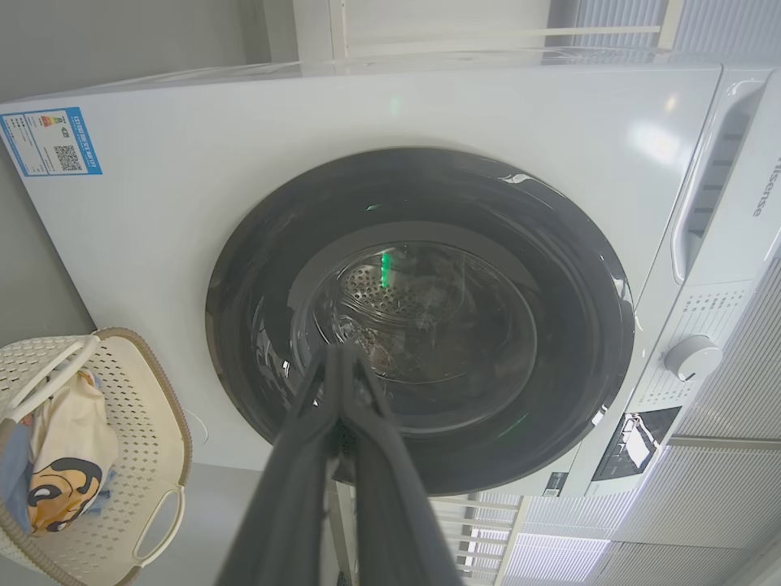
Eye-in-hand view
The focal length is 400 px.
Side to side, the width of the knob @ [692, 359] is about 0.050 metres.
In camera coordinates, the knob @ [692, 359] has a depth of 0.413 metres.
